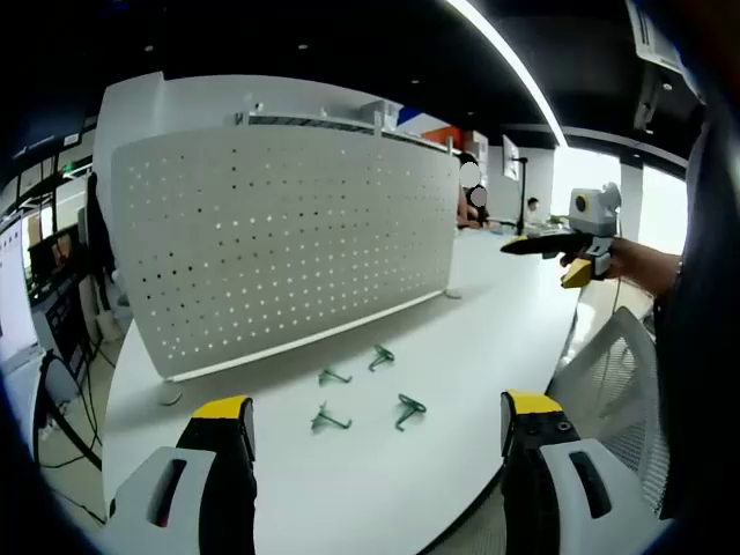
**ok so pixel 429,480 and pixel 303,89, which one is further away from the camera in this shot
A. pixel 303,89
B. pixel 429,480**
A

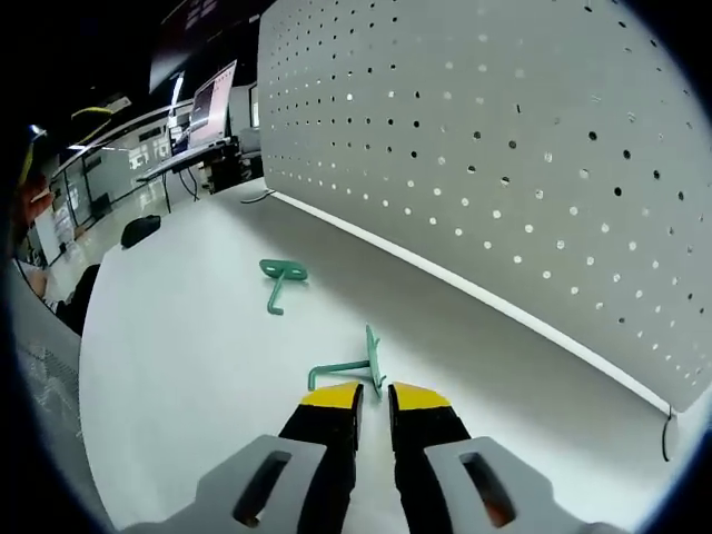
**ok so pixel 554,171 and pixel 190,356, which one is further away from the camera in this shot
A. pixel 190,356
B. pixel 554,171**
A

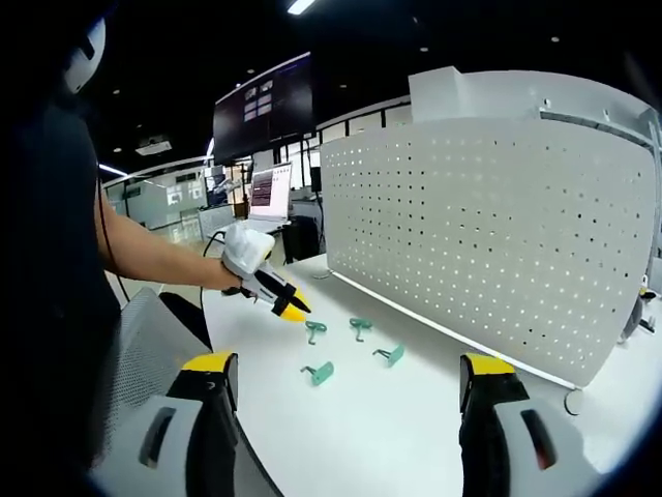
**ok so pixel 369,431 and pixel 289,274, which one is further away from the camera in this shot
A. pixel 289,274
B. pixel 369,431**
A

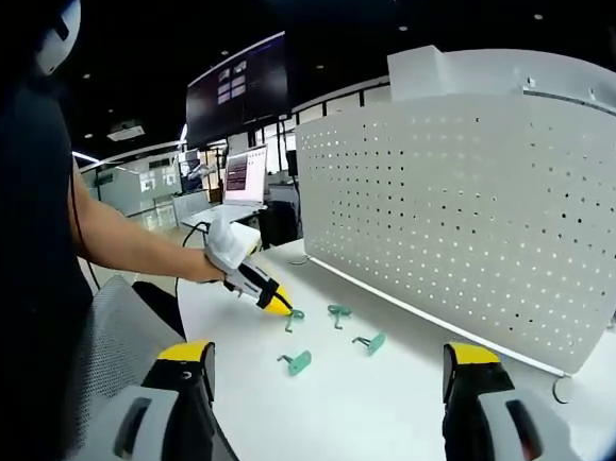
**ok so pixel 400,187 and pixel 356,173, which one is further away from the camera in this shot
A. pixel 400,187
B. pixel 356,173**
B

